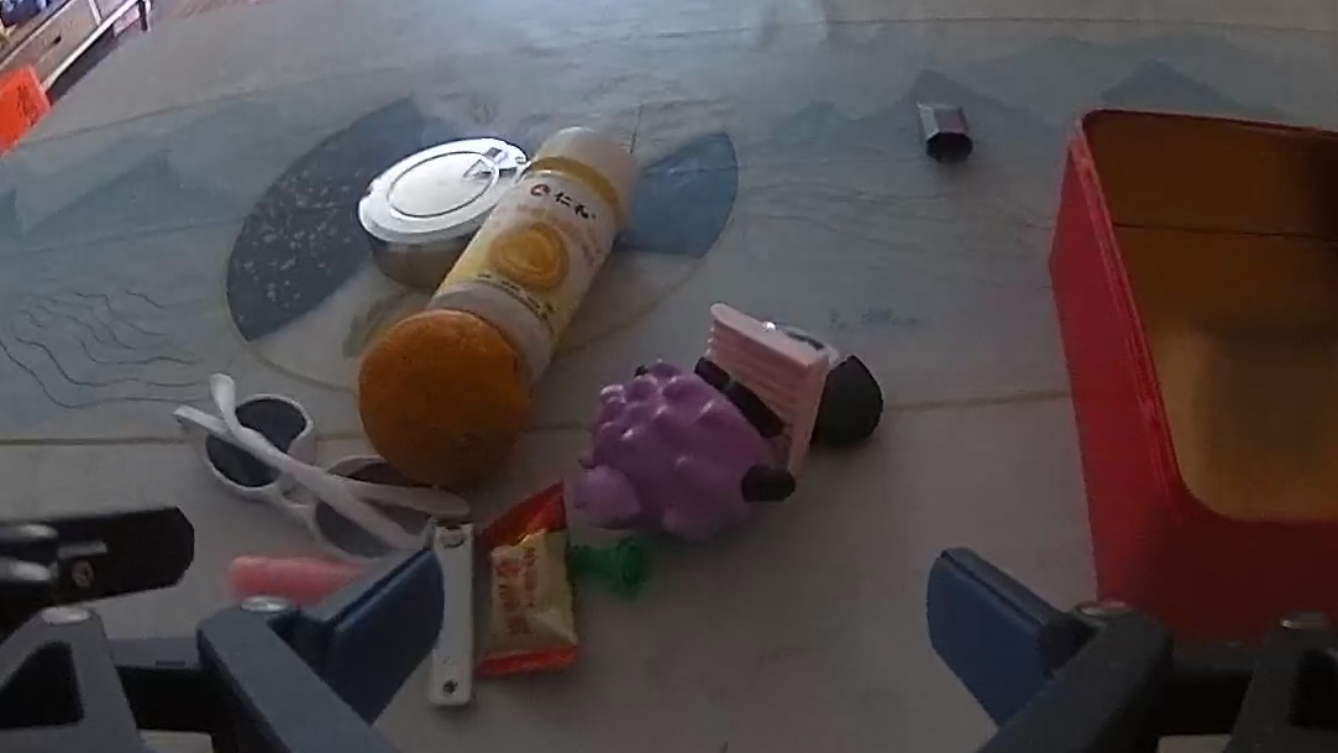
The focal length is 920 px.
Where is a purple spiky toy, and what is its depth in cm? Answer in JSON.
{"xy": [678, 464], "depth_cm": 23.6}
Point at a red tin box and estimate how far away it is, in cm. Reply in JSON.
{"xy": [1337, 397], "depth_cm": 27.1}
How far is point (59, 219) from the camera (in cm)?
44.7
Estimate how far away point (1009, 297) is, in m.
0.33
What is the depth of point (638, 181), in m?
0.36
